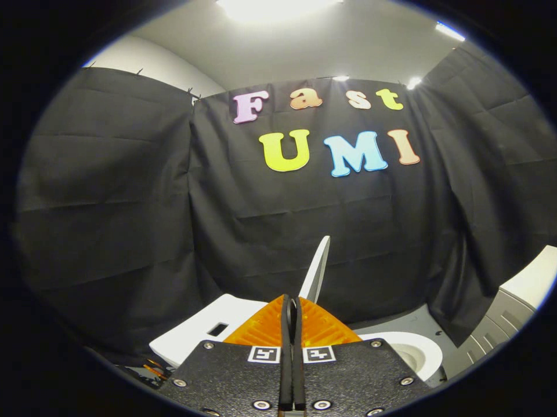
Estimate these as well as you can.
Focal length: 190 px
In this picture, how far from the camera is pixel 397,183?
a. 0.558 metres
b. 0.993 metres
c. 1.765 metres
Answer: b
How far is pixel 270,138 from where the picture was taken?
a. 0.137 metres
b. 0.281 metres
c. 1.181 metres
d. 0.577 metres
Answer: c
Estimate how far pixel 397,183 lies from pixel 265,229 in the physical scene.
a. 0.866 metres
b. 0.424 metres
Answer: a
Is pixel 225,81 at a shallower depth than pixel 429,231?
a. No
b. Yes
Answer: a
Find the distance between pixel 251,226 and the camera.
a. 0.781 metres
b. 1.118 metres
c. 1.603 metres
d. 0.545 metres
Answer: b
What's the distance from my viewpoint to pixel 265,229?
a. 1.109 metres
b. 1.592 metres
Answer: a
